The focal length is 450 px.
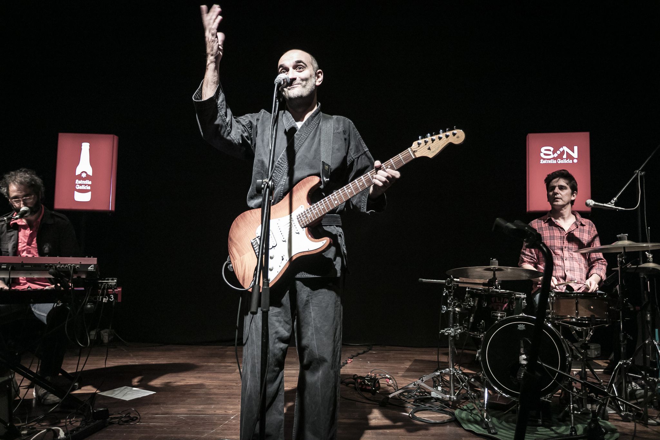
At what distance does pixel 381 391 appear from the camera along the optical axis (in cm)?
342

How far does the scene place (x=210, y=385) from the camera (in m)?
3.47

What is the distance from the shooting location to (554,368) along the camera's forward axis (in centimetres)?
260

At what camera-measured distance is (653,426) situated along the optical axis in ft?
9.04

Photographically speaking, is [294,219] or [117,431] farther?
[117,431]

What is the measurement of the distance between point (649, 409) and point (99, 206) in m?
5.22

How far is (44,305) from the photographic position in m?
3.17

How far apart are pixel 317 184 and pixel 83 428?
6.11 ft

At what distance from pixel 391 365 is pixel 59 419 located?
9.04 feet

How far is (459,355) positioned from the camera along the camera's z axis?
180 inches

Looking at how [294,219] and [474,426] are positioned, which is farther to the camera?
[474,426]

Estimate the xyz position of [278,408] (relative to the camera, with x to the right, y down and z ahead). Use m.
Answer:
(-0.21, 0.75, 1.78)

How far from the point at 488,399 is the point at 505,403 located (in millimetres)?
416

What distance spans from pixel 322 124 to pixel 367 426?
1757 millimetres

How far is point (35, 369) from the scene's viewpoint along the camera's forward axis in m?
3.98

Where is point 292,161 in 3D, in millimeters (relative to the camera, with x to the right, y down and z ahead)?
(-165, -257, 1944)

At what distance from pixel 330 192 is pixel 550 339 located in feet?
5.97

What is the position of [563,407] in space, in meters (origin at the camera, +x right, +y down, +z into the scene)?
(1.61, 1.29, 3.07)

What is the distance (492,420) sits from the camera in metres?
2.69

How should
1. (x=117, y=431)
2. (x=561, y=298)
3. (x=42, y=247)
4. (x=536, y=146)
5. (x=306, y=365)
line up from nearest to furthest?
(x=306, y=365) < (x=117, y=431) < (x=561, y=298) < (x=42, y=247) < (x=536, y=146)

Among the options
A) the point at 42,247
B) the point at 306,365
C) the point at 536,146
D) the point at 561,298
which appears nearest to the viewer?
the point at 306,365

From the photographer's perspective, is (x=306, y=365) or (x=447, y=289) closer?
(x=306, y=365)

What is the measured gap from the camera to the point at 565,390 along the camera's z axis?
2.59 meters
